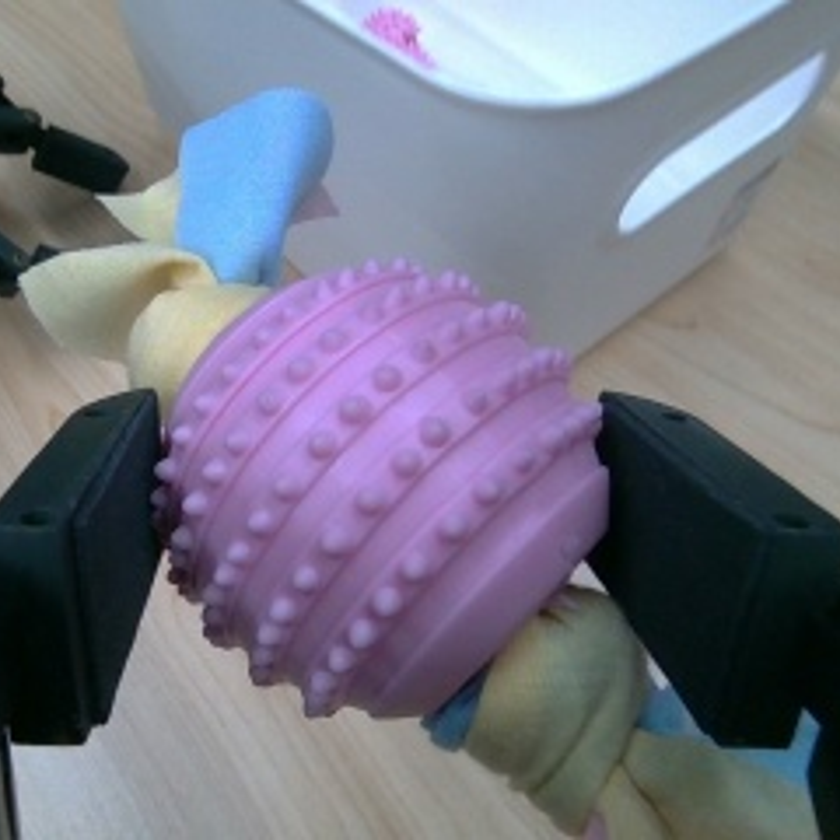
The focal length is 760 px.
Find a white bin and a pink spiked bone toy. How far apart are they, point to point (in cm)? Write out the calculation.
White bin: at (554, 162), depth ≈ 17.4 cm
Pink spiked bone toy: at (383, 491), depth ≈ 7.8 cm
Difference across the image ≈ 8.2 cm
Depth difference = 17.4 − 7.8 = 9.6 cm
Distance = √(difference across the image² + depth difference²) = √(8.2² + 9.6²) = 12.6 cm
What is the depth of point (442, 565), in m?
0.078
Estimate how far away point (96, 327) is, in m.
0.133
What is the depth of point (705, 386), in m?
0.289
